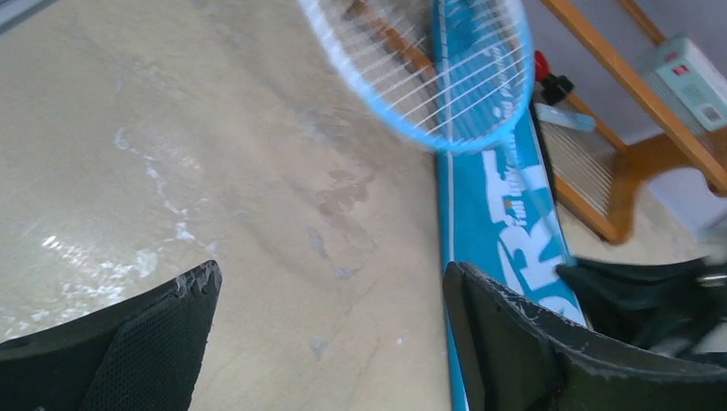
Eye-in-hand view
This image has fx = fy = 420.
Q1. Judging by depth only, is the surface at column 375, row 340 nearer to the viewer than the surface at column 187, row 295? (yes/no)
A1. no

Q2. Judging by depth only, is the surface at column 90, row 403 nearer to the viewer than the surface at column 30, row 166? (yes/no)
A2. yes

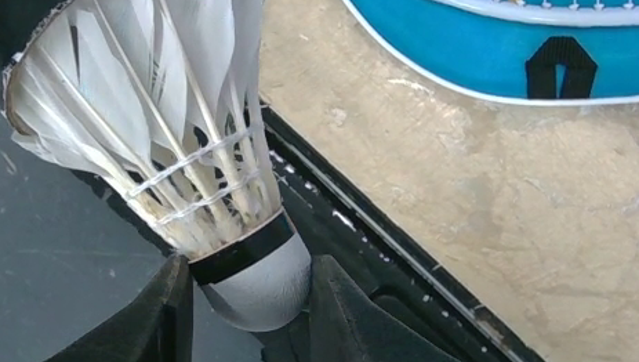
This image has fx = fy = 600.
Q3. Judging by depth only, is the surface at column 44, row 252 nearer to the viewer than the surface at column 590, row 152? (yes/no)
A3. no

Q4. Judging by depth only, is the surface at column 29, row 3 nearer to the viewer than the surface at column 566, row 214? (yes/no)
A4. yes

